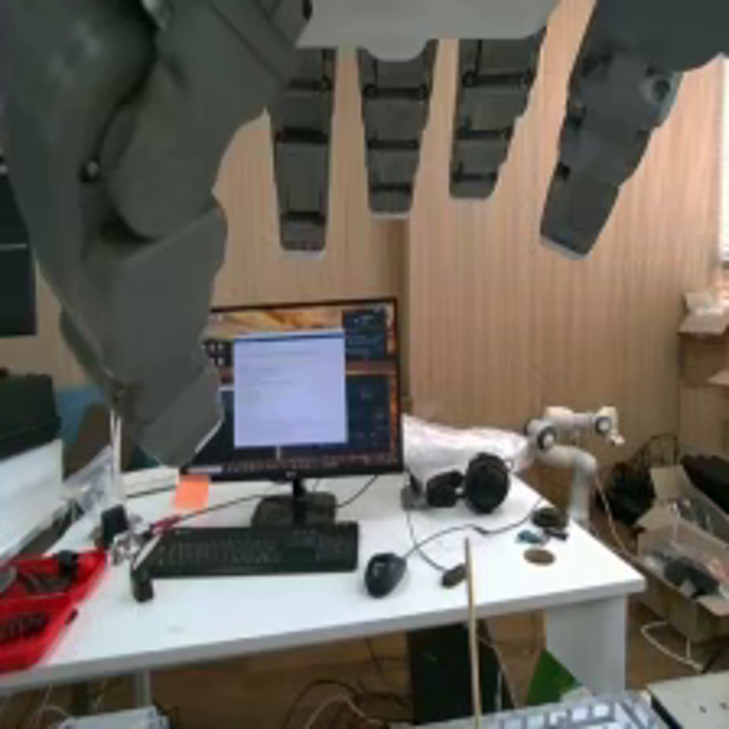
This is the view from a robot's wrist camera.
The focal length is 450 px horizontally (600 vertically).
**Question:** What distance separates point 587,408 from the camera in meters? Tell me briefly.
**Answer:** Point 587,408 sits about 2.82 m away.

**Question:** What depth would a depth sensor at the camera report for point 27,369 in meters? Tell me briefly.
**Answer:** About 2.42 m.

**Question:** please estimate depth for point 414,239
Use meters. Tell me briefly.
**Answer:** That's 2.54 m.

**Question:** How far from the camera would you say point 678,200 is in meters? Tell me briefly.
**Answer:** Maybe 2.88 m.

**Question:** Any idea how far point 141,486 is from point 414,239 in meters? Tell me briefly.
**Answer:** About 1.74 m, straight-line.

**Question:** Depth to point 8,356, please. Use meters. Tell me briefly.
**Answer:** I'd estimate 2.40 m.

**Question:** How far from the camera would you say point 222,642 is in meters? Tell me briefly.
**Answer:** Roughly 0.69 m.

